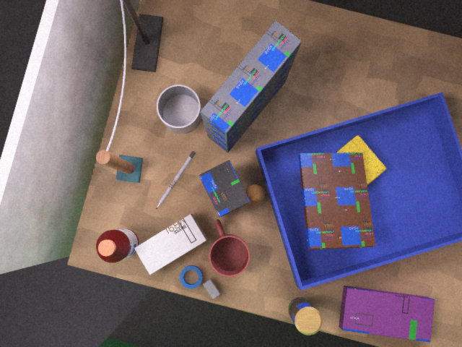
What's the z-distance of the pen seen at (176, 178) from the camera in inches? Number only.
47.5
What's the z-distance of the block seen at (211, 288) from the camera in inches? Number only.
46.1
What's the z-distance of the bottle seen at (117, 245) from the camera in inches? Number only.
41.6
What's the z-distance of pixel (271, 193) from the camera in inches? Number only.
44.8
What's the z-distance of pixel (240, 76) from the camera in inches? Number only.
36.5
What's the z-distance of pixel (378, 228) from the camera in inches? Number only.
47.4
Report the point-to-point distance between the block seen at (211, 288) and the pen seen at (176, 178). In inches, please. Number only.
9.6
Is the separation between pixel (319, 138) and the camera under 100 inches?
yep
